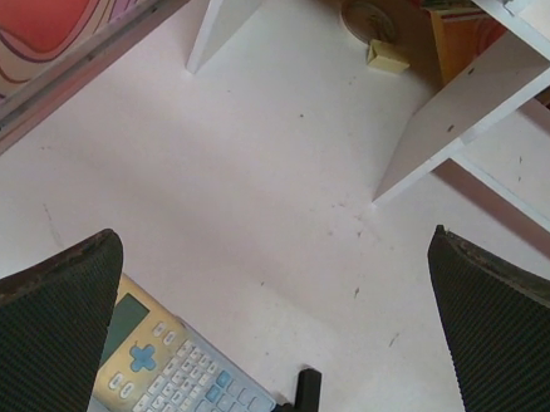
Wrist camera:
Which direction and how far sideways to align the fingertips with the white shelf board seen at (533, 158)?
Right 248 mm.
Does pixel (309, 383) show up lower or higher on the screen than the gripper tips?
Lower.
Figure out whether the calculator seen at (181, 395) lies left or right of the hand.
Left.
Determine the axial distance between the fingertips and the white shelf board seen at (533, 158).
239 mm.
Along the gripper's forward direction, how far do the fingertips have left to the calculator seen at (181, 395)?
28 mm.
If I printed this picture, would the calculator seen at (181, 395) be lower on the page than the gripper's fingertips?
Yes.
